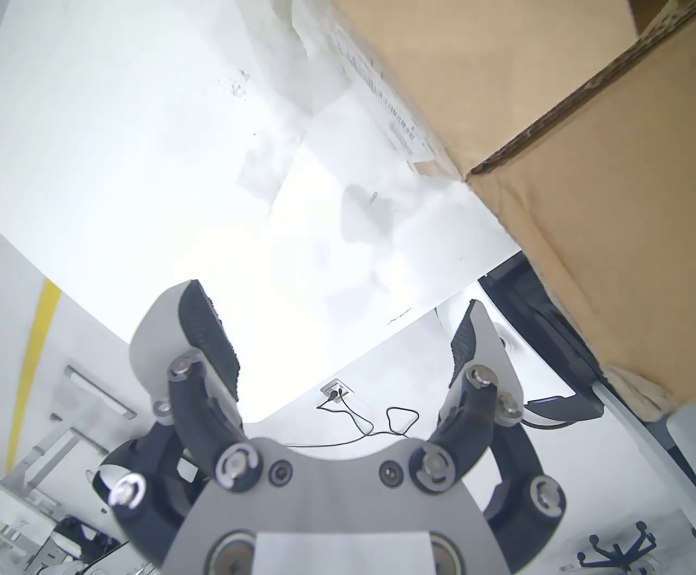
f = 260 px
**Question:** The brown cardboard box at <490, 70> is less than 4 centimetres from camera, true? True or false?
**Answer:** False

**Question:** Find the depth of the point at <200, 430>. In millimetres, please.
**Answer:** Roughly 68 millimetres.

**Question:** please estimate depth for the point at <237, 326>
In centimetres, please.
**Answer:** That's 36.4 centimetres.

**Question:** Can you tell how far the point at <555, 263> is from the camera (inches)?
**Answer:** About 4.3 inches.

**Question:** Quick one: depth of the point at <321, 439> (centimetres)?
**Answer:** I'd estimate 136.7 centimetres.

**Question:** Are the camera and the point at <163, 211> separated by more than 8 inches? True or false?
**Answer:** True

